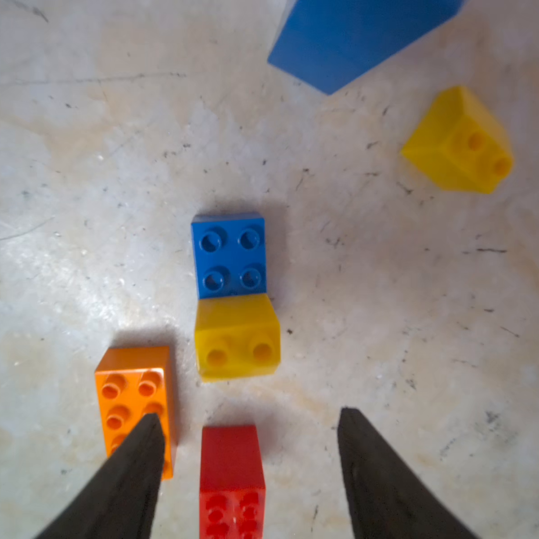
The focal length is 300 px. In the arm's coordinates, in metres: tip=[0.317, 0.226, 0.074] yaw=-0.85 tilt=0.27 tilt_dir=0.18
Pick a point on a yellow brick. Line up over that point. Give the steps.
Yellow brick: pixel (237, 328)
Going straight down, the gripper lands at: (231, 333)
Error right in the picture ≈ -0.002 m
Error up in the picture ≈ 0.025 m
Picture right, in the arm's axes = (cos(yaw), sin(yaw)) = (cos(-0.85), sin(-0.85)) = (0.660, -0.751)
Picture up, in the arm's axes = (-sin(yaw), cos(yaw)) = (0.751, 0.660)
Move = error right × picture right + error up × picture up = -0.002 × (0.660, -0.751) + 0.025 × (0.751, 0.660) = (0.017, 0.018) m
New position = tip + move = (0.317, 0.226) + (0.017, 0.018) = (0.334, 0.244) m
Length of the move = √(0.017² + 0.018²) = 0.025 m
Lined up before the move (within 0.02 m)? 0.025 ≥ 0.02, so no
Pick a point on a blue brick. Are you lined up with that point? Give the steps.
Blue brick: pixel (228, 238)
Going straight down, the gripper lands at: (231, 333)
Error right in the picture ≈ -0.003 m
Error up in the picture ≈ 0.052 m
Picture right, in the arm's axes = (cos(yaw), sin(yaw)) = (cos(-0.85), sin(-0.85)) = (0.660, -0.751)
Picture up, in the arm's axes = (-sin(yaw), cos(yaw)) = (0.751, 0.660)
Move = error right × picture right + error up × picture up = -0.003 × (0.660, -0.751) + 0.052 × (0.751, 0.660) = (0.037, 0.037) m
New position = tip + move = (0.317, 0.226) + (0.037, 0.037) = (0.354, 0.263) m
Length of the move = √(0.037² + 0.037²) = 0.052 m
Lined up (within 0.02 m)? 0.052 ≥ 0.02, so no
